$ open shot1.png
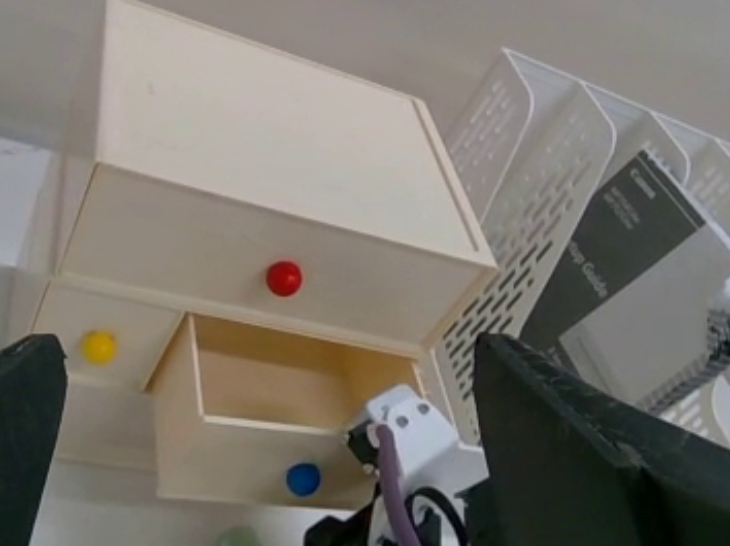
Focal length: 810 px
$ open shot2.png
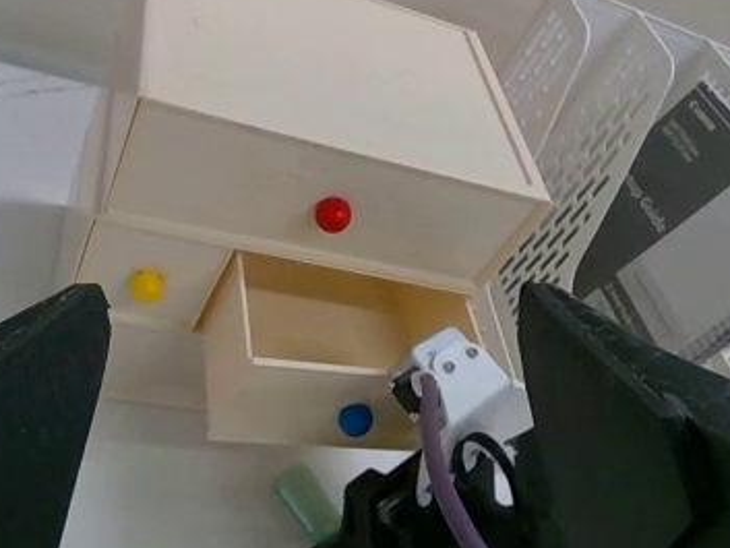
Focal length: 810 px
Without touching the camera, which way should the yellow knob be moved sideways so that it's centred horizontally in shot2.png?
right
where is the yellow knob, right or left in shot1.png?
left
